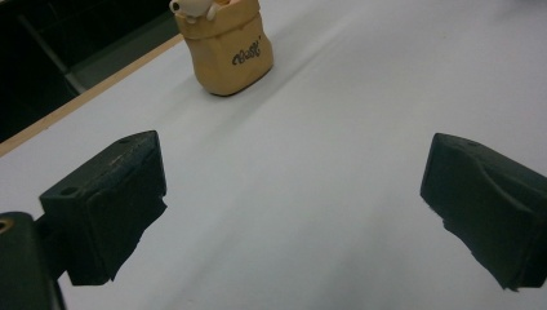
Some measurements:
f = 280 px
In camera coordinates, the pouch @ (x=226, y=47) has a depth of 25cm.
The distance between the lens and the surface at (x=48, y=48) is 127cm.
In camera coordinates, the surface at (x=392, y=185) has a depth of 17cm.
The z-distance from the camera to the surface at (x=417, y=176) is 17cm.
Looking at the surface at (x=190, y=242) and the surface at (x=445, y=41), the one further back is the surface at (x=445, y=41).
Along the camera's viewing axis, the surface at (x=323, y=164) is 19cm out.
